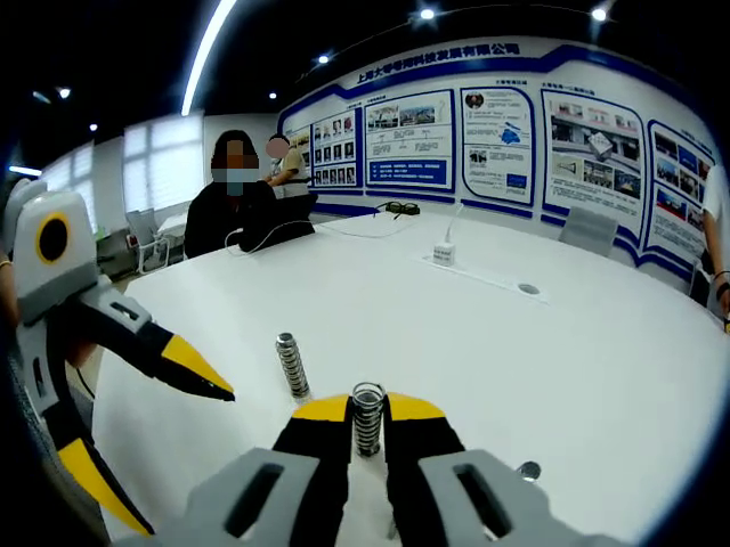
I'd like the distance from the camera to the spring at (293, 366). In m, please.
0.162 meters.
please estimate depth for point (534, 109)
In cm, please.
121.0 centimeters.
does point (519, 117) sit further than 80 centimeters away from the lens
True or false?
True.
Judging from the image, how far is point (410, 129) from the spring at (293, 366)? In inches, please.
102.9 inches.
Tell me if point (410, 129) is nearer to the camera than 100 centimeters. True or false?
False.
